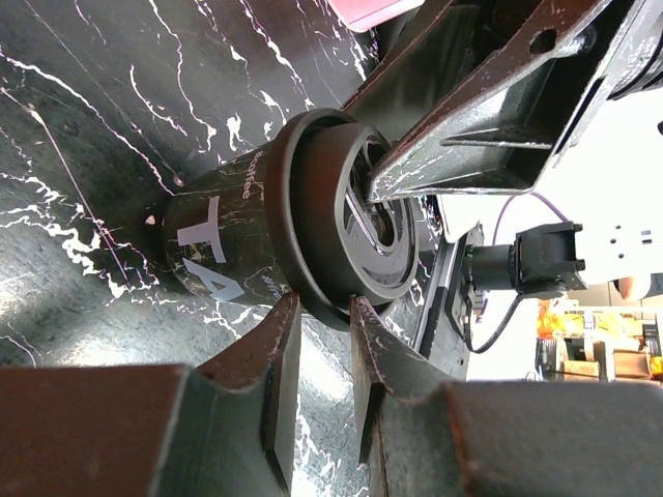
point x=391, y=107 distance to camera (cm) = 18.9
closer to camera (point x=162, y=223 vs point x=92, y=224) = point x=92, y=224
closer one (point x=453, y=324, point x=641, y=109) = point x=453, y=324
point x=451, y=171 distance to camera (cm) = 17.5
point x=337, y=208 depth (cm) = 13.4
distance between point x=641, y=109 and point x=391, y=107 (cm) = 64.0
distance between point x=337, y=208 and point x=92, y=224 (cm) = 11.3
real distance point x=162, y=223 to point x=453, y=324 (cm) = 41.3
